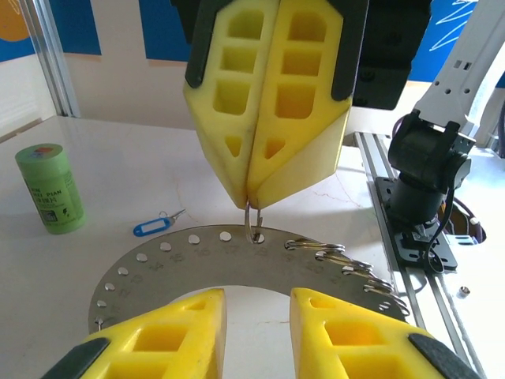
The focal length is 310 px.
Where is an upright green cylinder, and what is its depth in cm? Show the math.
Location: (50, 189)
Opposite edges: (35, 144), (72, 231)
Span in pixels = √((72 − 35)² + (231 − 144)²) = 95 px
Actual span ≈ 11.7 cm
Distance from the camera = focal length × actual span / span in pixels = 310 × 11.7 / 95 = 38.2 cm
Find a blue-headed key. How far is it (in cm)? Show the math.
Location: (158, 226)
Opposite edges: (136, 236), (185, 209)
Span in pixels = √((185 − 136)² + (236 − 209)²) = 56 px
Actual span ≈ 7.8 cm
Distance from the camera = focal length × actual span / span in pixels = 310 × 7.8 / 56 = 43.2 cm
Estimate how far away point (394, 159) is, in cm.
39.6
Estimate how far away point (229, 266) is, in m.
0.118
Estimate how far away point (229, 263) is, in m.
0.117
